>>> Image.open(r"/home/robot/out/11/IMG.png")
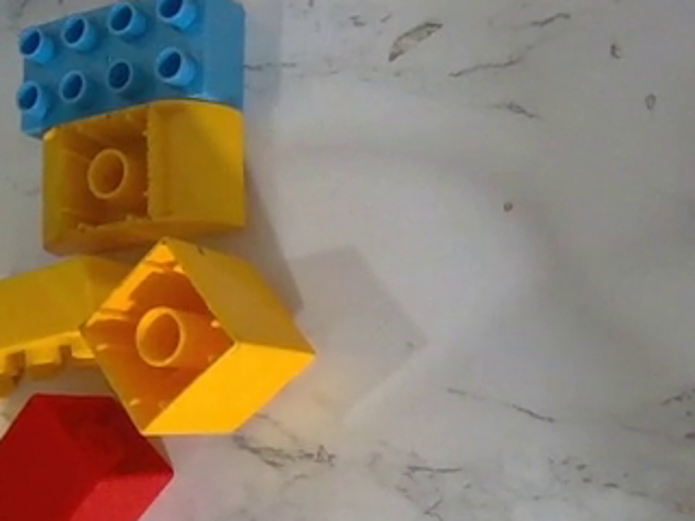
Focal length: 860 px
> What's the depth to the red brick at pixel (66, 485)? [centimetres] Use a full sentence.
The range from the camera to the red brick at pixel (66, 485) is 20.2 centimeters.
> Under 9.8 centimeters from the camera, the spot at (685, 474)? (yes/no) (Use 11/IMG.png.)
no
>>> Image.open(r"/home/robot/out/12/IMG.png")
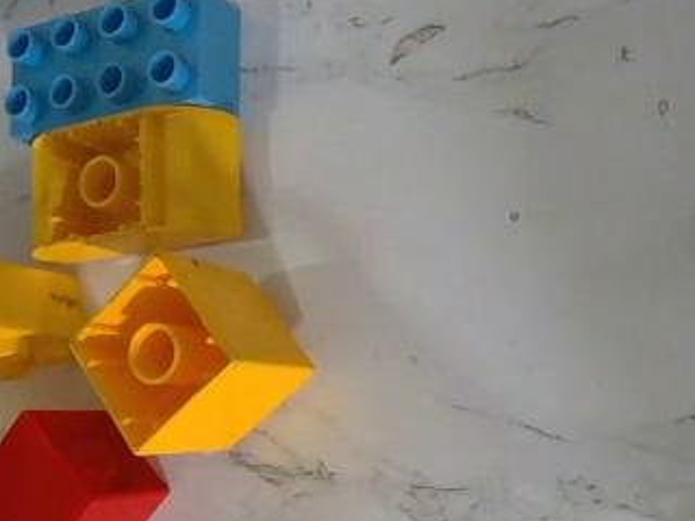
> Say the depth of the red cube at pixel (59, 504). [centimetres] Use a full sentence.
In this image, the depth of the red cube at pixel (59, 504) is roughly 19.4 centimeters.
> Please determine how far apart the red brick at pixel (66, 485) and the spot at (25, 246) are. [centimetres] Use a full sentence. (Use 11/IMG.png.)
The direct distance between the red brick at pixel (66, 485) and the spot at (25, 246) works out to 9.0 centimeters.
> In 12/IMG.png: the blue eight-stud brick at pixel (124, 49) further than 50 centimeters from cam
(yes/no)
no
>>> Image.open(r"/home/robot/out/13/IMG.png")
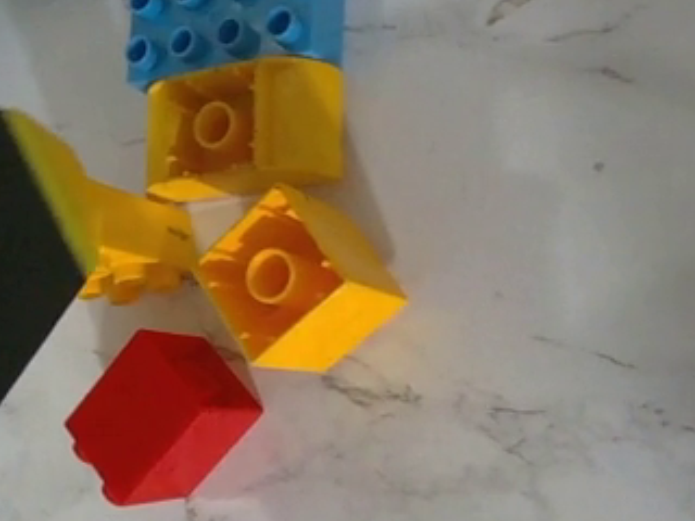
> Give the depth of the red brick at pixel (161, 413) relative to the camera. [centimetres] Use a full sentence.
From the viewpoint of this photo, the red brick at pixel (161, 413) is 22.2 centimeters away.
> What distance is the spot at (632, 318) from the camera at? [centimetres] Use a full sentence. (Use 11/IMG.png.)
From where the picture was taken, the spot at (632, 318) is about 18.7 centimeters away.
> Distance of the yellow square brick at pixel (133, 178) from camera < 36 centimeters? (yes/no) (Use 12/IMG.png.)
yes
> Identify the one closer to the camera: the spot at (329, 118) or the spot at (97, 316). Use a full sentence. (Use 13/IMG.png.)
Of the spot at (329, 118) and the spot at (97, 316), the camera is closer to the spot at (329, 118).
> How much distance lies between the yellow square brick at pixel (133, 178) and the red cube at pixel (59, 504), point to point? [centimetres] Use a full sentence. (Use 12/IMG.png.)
The distance separating the yellow square brick at pixel (133, 178) and the red cube at pixel (59, 504) is roughly 8.3 centimeters.
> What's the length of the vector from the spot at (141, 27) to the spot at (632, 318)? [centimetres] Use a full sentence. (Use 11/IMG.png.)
The 3D distance between the spot at (141, 27) and the spot at (632, 318) comes to 14.3 centimeters.
